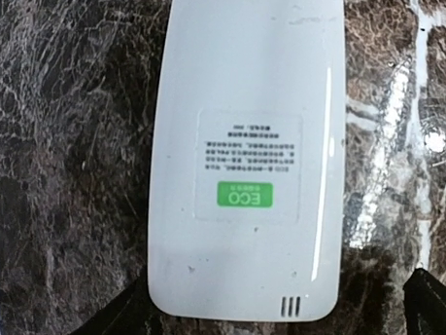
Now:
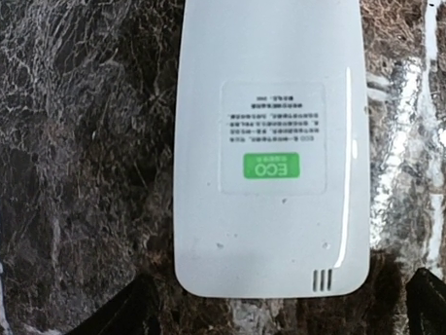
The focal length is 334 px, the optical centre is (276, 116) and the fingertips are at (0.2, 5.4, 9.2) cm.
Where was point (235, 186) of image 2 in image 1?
[208, 213]
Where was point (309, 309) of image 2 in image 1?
[300, 332]
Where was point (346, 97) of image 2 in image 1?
[324, 129]
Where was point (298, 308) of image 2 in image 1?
[289, 332]
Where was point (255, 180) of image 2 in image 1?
[228, 208]
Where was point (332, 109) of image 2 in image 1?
[309, 141]
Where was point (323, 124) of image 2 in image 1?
[298, 155]
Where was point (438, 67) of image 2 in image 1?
[428, 94]
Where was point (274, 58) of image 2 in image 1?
[253, 87]
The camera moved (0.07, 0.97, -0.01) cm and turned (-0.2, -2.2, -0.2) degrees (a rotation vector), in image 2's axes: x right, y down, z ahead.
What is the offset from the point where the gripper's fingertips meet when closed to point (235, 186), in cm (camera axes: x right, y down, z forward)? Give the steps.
In image 1: (208, 213)
Lens distortion: too large to triangulate
Depth by eye ≈ 8.6 cm
Right of the camera = (x − centre x) × depth / focal length = (235 − 276) × 8.6 / 334 = -1.1 cm
Down from the camera = (y − centre y) × depth / focal length = (186 − 116) × 8.6 / 334 = 1.8 cm
Offset = (right, down, depth) − fingertips = (-1.1, 1.8, 8.6) − (0.2, 5.4, 9.2) = (-1.3, -3.6, -0.6) cm
Is that point where the fingertips would close? no
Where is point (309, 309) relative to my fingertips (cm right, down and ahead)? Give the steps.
In image 1: (300, 332)
Lens distortion: too large to triangulate
Depth by eye ≈ 9.7 cm
Right of the camera ≈ 1.1 cm
Down from the camera ≈ 6.4 cm
Offset = (right, down, depth) − fingertips = (1.1, 6.4, 9.7) − (0.2, 5.4, 9.2) = (0.9, 1.0, 0.5) cm
Is that point where the fingertips would close? maybe
